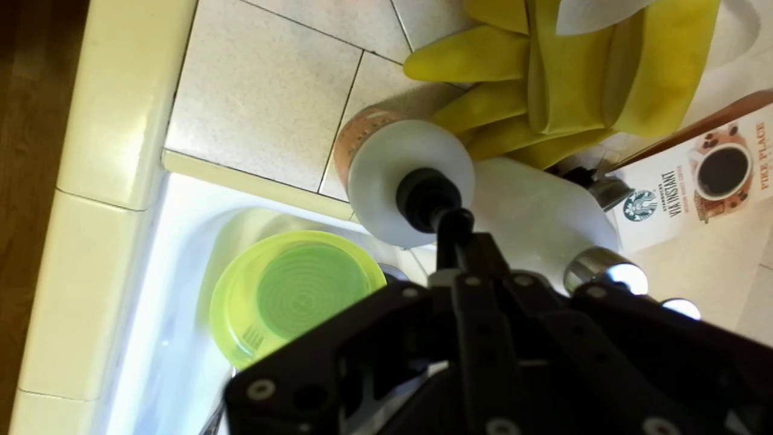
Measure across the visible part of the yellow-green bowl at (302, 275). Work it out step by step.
Actual size ≈ 17.0 cm
Edges: (211, 329), (354, 244)
Size in pixels = sqrt((354 - 211)^2 + (329 - 244)^2) = 166 px
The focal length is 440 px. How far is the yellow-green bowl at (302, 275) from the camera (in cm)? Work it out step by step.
Distance from the camera = focal length * actual size / size in pixels = 440 * 17.0 / 166 = 45.1 cm
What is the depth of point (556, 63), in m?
0.29
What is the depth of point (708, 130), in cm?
34.9
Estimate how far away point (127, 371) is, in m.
0.36
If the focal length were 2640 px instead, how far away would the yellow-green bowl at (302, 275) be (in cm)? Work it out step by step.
Distance from the camera = focal length * actual size / size in pixels = 2640 * 17.0 / 166 = 270.4 cm
